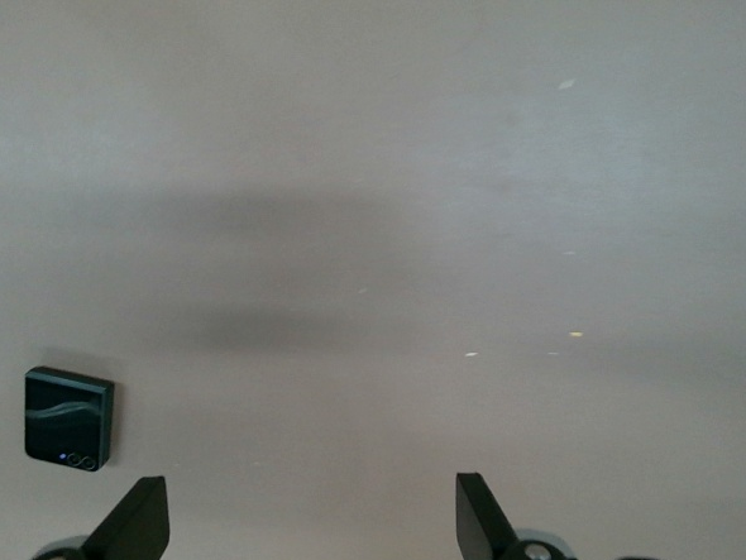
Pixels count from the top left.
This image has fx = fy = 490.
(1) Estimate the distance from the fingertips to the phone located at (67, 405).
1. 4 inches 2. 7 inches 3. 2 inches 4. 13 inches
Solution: 4
